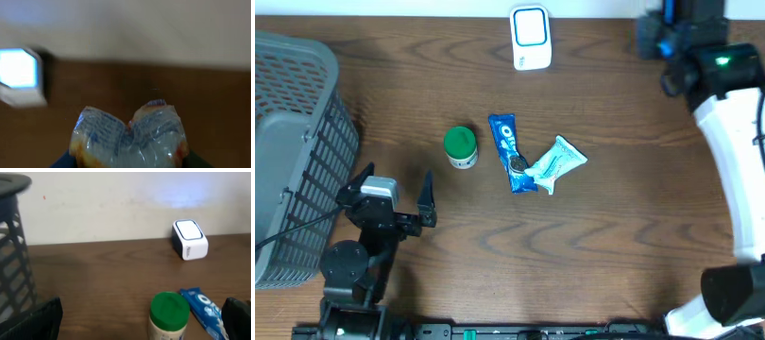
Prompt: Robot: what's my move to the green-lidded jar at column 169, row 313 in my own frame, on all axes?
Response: Right 48 mm, down 147 mm, forward 127 mm.

